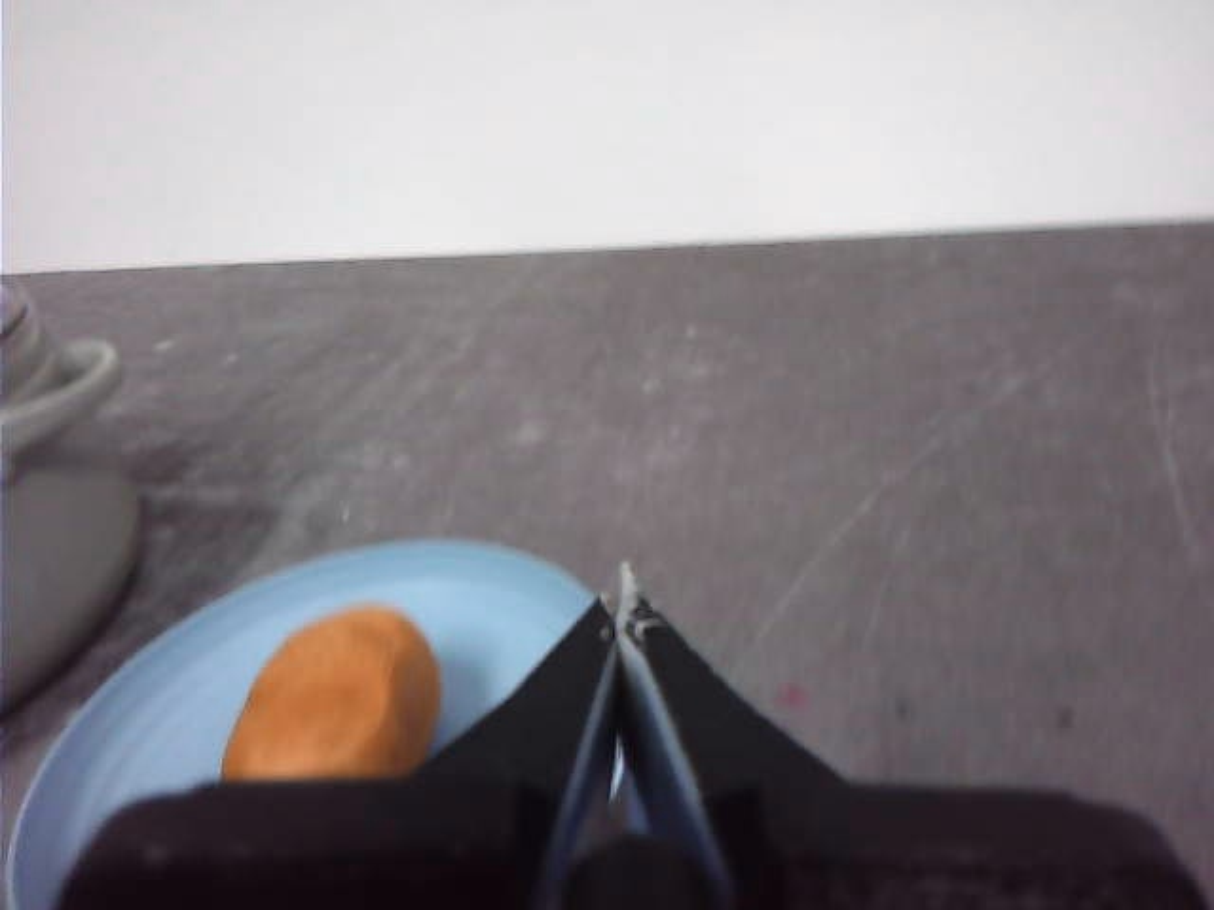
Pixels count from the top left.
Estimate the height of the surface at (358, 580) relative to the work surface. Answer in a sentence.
It's 0.016 metres up.
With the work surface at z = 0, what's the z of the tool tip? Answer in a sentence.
The tips are 0.152 metres up.
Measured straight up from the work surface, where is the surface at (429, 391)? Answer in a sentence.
It's 0.000 metres up.
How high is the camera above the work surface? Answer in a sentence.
The camera is at 0.243 metres.
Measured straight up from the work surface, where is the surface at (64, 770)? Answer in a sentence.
It's 0.021 metres up.
